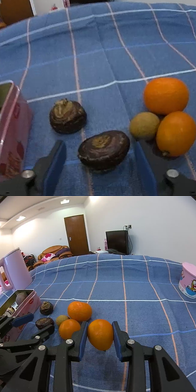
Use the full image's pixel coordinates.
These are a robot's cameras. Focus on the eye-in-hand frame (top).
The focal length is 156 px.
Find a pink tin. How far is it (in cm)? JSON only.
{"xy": [16, 133], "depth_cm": 13.2}
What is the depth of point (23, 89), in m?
0.213
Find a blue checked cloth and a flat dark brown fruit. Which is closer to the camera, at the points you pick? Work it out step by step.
Blue checked cloth: pixel (94, 57), depth ≈ 24.5 cm
Flat dark brown fruit: pixel (104, 150), depth ≈ 11.1 cm
Depths: 11.1 < 24.5
Closer: flat dark brown fruit
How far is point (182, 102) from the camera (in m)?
0.131
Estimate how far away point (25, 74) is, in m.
0.239
